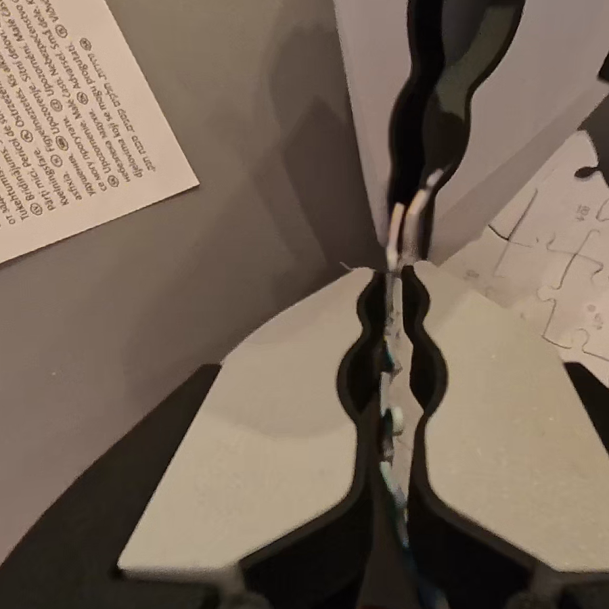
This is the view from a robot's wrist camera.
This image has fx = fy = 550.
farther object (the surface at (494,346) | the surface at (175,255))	the surface at (175,255)
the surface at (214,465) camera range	7.8 cm
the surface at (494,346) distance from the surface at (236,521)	5.2 cm
